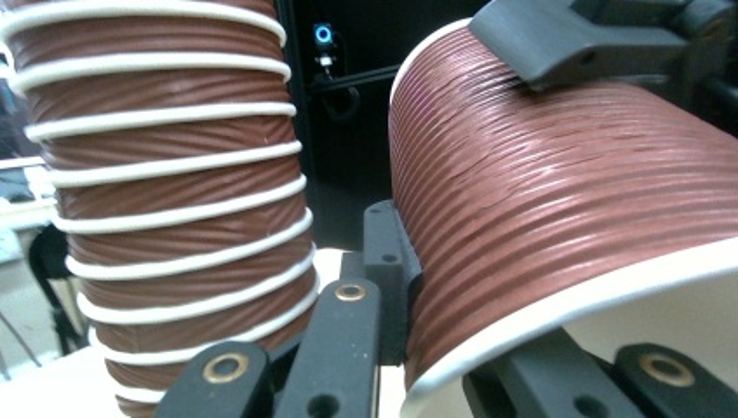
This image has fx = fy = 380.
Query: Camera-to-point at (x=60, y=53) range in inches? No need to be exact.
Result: 4
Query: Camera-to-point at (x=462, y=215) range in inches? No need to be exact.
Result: 3
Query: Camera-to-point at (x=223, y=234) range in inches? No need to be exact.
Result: 5
